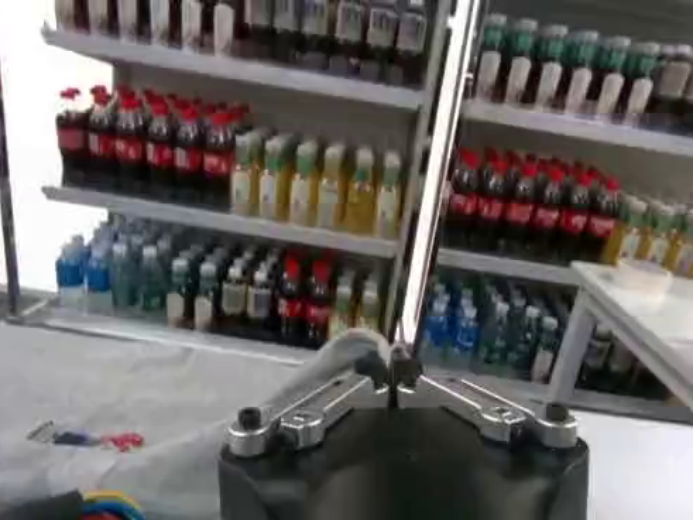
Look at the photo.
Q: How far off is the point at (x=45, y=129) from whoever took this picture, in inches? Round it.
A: About 72 in from the camera.
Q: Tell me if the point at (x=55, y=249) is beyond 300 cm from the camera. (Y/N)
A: N.
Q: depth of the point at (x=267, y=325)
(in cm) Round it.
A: It's about 127 cm away.
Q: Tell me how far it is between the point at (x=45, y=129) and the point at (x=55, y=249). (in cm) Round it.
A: Roughly 47 cm.
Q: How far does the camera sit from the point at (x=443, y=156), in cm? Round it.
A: It's roughly 96 cm from the lens.
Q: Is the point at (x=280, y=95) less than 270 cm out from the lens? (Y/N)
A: Y.
